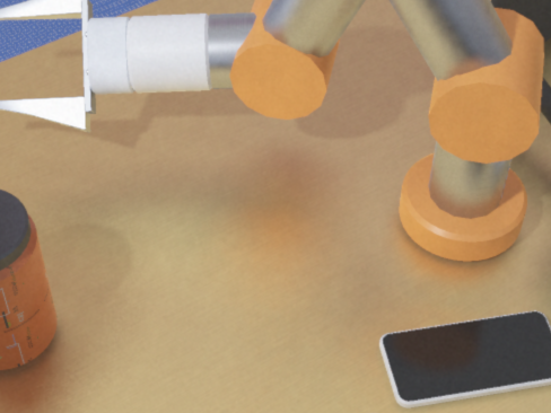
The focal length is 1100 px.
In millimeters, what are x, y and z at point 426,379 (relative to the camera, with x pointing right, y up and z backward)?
(124, -142, -899)

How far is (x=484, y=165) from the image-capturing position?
93.0 centimetres

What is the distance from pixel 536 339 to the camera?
3.041 ft

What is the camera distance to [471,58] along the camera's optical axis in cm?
85.0

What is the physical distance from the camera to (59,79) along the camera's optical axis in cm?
114.9

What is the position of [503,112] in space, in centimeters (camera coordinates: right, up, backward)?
(17.8, 7.4, -86.2)

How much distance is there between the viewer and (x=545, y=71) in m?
1.166

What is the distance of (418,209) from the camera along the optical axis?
3.239ft

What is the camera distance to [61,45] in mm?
1184

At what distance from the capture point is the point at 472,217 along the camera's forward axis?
38.56 inches

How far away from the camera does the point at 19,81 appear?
1145mm
